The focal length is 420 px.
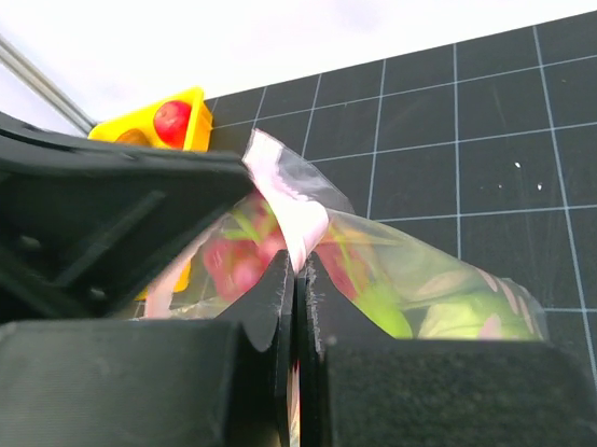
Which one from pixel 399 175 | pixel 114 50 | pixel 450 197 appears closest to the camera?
pixel 450 197

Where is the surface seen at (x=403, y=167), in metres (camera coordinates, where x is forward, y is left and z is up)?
(0.530, -0.133, 0.071)

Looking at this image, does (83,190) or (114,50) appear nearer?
(83,190)

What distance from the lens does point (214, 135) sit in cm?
72.7

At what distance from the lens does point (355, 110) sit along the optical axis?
61.9cm

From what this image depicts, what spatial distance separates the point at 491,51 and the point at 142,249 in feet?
1.91

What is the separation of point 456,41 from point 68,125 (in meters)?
0.81

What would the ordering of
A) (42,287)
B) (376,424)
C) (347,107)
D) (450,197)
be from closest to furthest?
(376,424) < (42,287) < (450,197) < (347,107)

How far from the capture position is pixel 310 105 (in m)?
0.67

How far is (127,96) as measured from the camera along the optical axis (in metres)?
0.87

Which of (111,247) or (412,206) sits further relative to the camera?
(412,206)

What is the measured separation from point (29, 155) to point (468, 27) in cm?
63.2

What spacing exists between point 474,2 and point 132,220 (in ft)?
1.98

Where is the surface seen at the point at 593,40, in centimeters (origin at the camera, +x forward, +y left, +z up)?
(51.3, -37.0, 23.0)

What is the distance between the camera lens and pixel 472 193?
47.2 cm

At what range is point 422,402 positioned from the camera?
3.2 cm

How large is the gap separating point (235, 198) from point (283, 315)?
8.6cm

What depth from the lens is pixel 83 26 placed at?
73.4cm

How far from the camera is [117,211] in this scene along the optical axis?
147 millimetres

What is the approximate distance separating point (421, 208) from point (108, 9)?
0.61 meters

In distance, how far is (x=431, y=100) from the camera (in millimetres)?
568

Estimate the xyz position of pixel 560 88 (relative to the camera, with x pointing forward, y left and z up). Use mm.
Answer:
(496, -316, 162)

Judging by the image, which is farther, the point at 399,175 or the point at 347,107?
the point at 347,107
